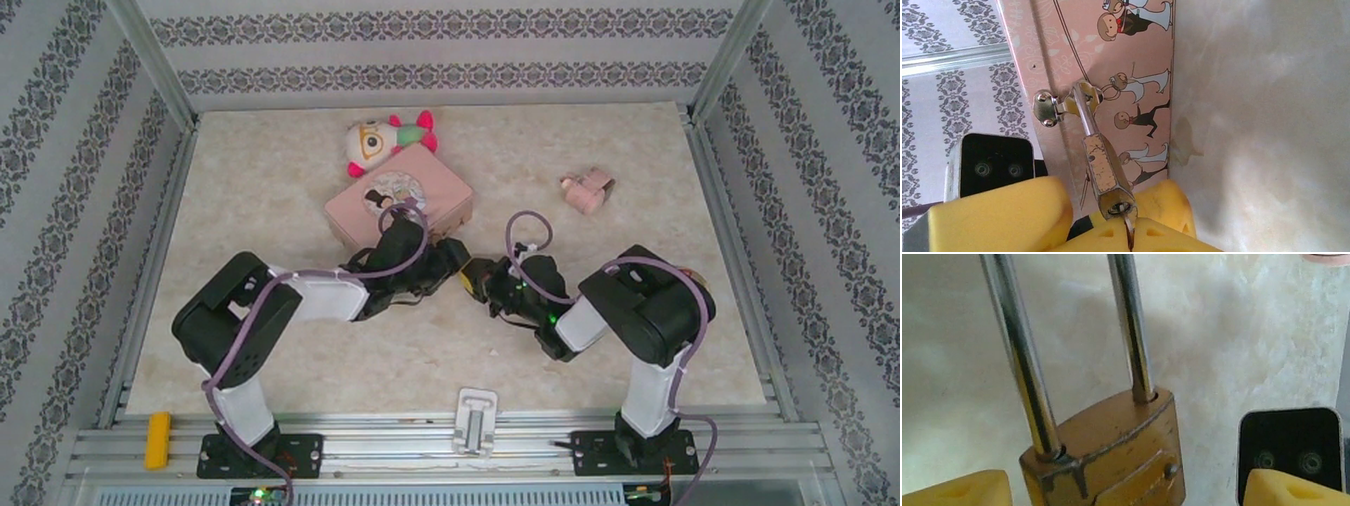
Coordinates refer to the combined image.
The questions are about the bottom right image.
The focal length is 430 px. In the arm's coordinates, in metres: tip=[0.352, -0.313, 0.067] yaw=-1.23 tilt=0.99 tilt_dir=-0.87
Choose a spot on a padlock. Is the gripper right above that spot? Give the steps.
Padlock: pixel (1109, 491)
Spot straight below the gripper: (1127, 493)
Error right in the image ≈ -0.015 m
Error up in the image ≈ 0.009 m
Image right, in the arm's axes = (cos(yaw), sin(yaw)) = (cos(-1.23), sin(-1.23)) = (0.334, -0.942)
Image up, in the arm's axes = (-sin(yaw), cos(yaw)) = (0.942, 0.334)
Move = error right × image right + error up × image up = -0.015 × (0.334, -0.942) + 0.009 × (0.942, 0.334) = (0.003, 0.017) m
Goal = tip + move = (0.352, -0.313) + (0.003, 0.017) = (0.355, -0.296) m
Length of the move = √(0.003² + 0.017²) = 0.017 m
Lined up (within 0.02 m)? 0.017 < 0.02, so yes
